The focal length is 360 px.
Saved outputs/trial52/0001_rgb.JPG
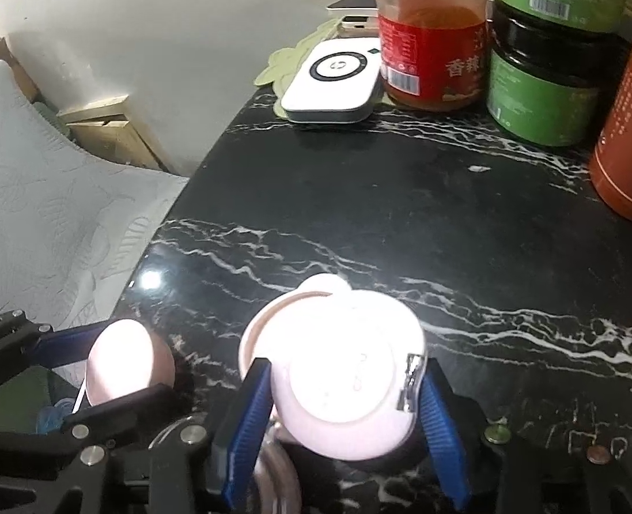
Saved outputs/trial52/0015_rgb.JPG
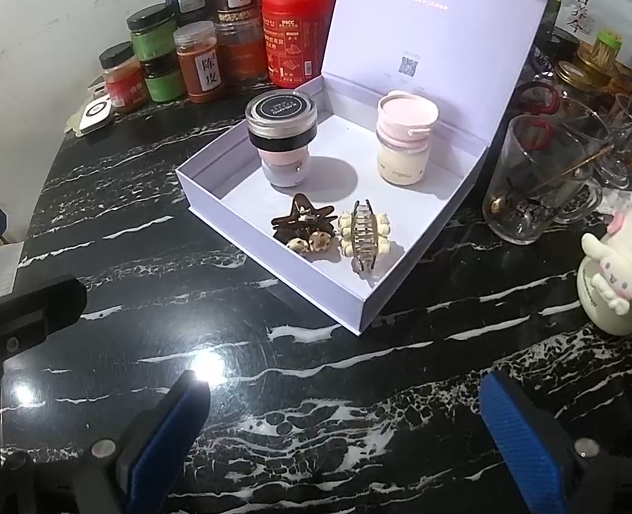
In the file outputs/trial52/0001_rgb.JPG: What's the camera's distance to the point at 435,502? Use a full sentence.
As far as I can tell, the point at 435,502 is 11.2 cm from the camera.
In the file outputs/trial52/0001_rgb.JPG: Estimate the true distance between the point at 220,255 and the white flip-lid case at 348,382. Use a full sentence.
The 3D distance between the point at 220,255 and the white flip-lid case at 348,382 comes to 12.3 cm.
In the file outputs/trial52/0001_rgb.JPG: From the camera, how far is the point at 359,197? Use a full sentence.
As far as I can tell, the point at 359,197 is 19.3 cm from the camera.
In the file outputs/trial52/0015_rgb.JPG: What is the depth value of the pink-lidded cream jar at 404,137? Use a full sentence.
The depth of the pink-lidded cream jar at 404,137 is 31.6 cm.
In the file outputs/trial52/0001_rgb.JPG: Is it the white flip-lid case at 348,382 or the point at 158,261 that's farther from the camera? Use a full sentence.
Ranking the white flip-lid case at 348,382 and the point at 158,261 by depth, the farther comes out as the point at 158,261.
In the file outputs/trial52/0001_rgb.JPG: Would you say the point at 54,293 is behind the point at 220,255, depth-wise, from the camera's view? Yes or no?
yes
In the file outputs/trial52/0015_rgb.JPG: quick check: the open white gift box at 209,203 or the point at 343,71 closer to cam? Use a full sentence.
Comparing the open white gift box at 209,203 with the point at 343,71, the nearer to the camera is the open white gift box at 209,203.
